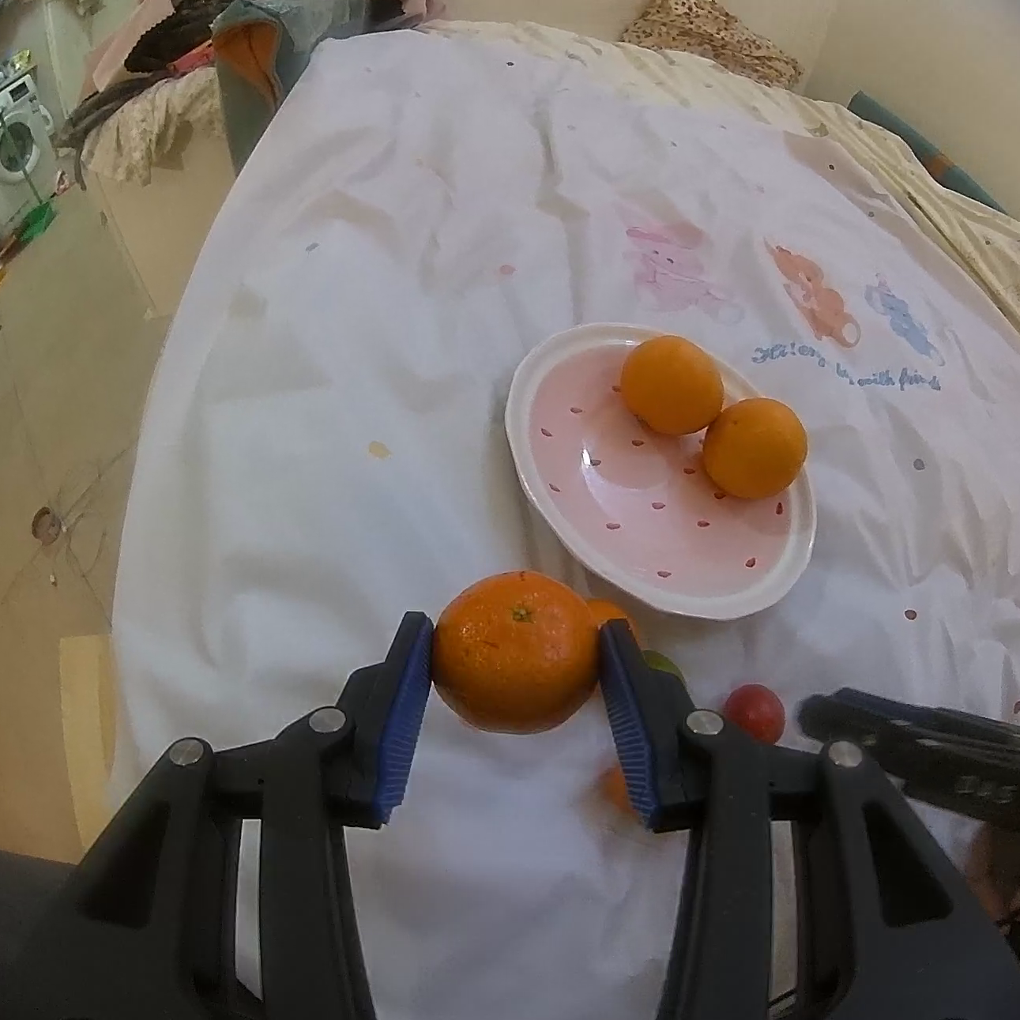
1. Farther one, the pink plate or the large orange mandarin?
the pink plate
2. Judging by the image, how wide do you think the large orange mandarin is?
That'd be about 4.1 centimeters.
